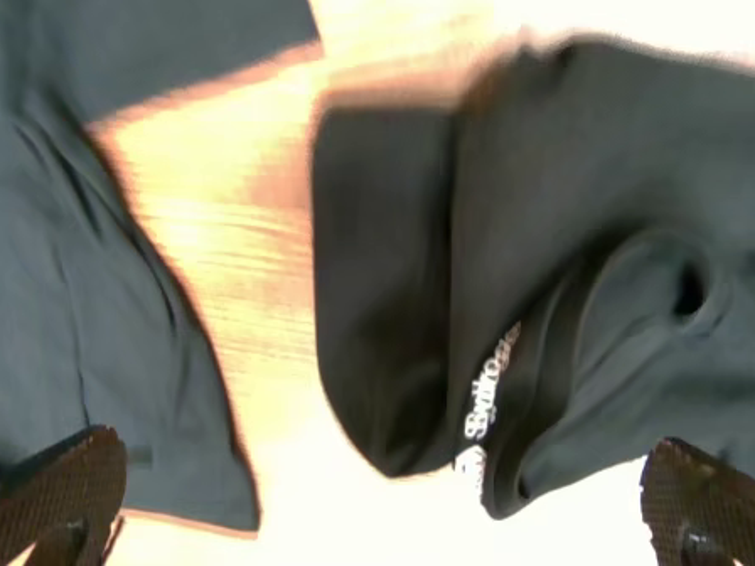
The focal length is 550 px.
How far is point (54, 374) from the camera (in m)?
0.32
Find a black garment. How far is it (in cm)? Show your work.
Location: (658, 206)
Edges: (610, 463), (645, 55)
Apparent span = √((645 − 610)² + (463 − 55)²) = 409 px
Actual span ≈ 17.9 cm
Depth = focal length × actual span / apparent span = 550 × 17.9 / 409 = 24.1 cm
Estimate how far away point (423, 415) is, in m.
0.26
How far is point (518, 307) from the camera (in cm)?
23.1
